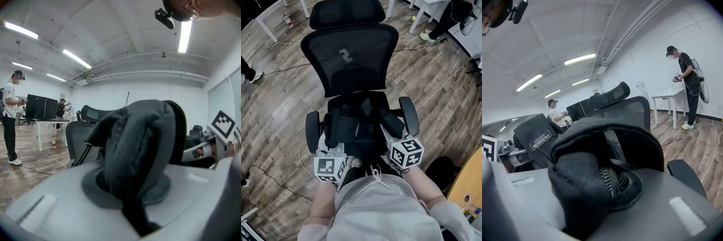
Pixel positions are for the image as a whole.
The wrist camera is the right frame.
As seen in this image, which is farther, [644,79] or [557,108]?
[557,108]

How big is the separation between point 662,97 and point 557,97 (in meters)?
6.154

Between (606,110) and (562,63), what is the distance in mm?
4143

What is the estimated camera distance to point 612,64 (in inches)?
134.71

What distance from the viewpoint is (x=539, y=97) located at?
4294mm

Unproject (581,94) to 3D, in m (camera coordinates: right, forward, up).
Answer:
(-1.648, 5.319, 2.042)

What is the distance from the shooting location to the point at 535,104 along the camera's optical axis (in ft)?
14.093

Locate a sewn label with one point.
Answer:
(540, 139)

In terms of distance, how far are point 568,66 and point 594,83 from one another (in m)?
2.753

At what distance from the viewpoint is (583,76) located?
4708mm

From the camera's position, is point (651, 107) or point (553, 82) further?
point (553, 82)

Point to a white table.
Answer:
[669,96]

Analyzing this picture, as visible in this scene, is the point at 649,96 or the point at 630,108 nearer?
the point at 630,108

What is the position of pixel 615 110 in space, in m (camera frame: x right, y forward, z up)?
(0.102, 0.551, 0.075)

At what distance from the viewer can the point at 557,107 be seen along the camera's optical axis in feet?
16.388

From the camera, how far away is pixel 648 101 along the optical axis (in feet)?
8.432

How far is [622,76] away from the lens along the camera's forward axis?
3.269 m

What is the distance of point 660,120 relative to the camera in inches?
69.08

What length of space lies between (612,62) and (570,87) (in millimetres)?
3570
